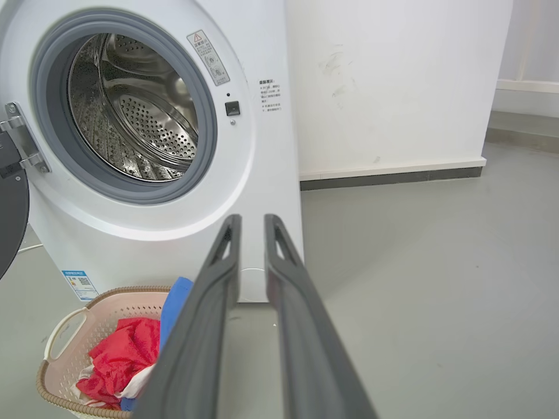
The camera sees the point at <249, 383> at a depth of 56.6 centimetres.
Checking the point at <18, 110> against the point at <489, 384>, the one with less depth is the point at <18, 110>.
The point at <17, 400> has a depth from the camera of 53.9 centimetres.
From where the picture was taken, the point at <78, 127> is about 54.9 centimetres away.
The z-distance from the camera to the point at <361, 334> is 64.4 centimetres.
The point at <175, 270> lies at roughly 63.9 centimetres from the camera.
